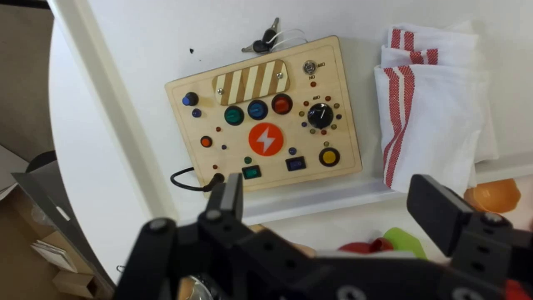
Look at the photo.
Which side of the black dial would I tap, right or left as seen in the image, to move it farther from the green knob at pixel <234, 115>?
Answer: left
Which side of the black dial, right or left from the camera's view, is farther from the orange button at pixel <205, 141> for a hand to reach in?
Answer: right
